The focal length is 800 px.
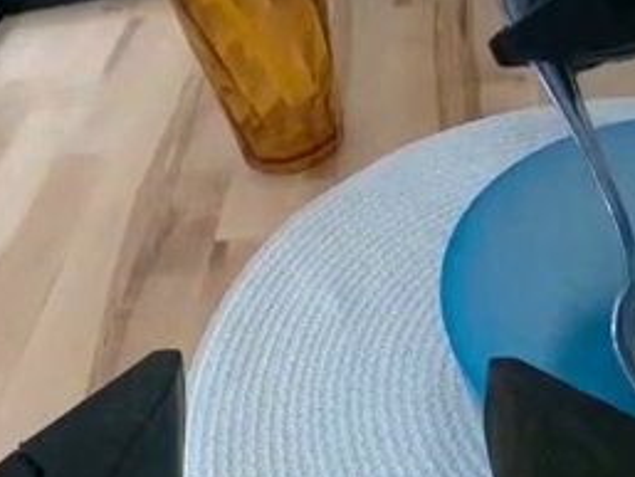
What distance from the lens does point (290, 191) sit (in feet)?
1.521

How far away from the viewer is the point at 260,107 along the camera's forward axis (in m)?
0.446

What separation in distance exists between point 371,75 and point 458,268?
0.262 metres

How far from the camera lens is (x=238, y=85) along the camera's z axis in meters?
0.437

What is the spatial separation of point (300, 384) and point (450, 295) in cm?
9.5

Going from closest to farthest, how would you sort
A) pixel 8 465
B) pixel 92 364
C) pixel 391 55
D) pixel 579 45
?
pixel 8 465, pixel 579 45, pixel 92 364, pixel 391 55

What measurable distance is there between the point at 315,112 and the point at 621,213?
199 mm

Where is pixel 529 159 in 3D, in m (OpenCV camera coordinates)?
(0.084, -0.031, 0.324)

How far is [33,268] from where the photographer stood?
0.456m

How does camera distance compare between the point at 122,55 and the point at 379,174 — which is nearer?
the point at 379,174

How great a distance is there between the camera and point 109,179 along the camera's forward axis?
0.508 meters

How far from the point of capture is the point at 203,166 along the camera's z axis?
0.499m

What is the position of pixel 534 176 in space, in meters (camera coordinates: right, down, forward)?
(0.086, -0.024, 0.324)

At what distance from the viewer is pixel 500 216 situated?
1.046ft

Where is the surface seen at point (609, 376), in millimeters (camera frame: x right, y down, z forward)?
(117, 56, 327)

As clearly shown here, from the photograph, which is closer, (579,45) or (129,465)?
(129,465)

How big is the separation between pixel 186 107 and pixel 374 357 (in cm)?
26.6

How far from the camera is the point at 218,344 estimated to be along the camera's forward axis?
385 mm

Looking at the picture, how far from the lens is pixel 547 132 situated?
45.6 cm

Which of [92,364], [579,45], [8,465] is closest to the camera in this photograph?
[8,465]

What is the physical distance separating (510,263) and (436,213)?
0.106 metres

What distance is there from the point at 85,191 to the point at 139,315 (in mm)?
127

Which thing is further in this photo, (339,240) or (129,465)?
(339,240)
